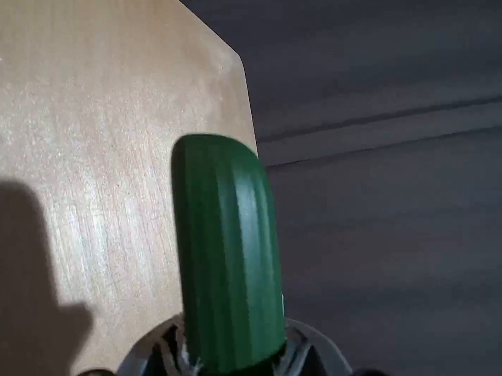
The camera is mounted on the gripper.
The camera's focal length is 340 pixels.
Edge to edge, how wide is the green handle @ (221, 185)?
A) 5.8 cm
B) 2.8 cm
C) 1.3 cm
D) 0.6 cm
B)
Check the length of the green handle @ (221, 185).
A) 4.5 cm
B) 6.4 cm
B)
